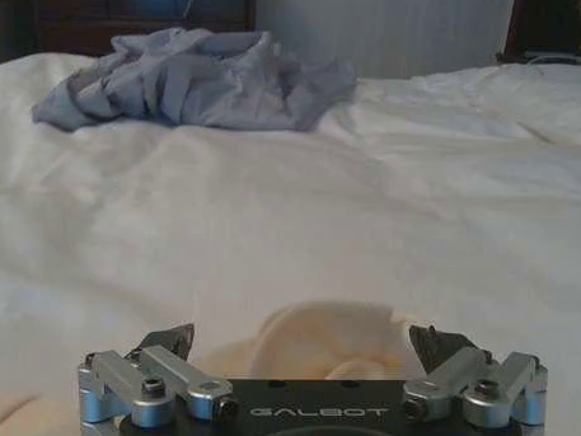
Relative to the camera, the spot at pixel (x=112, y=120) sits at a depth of 71.8 cm.
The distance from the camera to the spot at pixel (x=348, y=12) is 307.4 cm.
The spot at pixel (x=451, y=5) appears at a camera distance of 308.3 cm.
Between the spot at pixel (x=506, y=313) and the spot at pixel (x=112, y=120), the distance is 60.1 cm.
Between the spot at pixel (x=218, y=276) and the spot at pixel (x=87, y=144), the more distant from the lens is the spot at pixel (x=87, y=144).
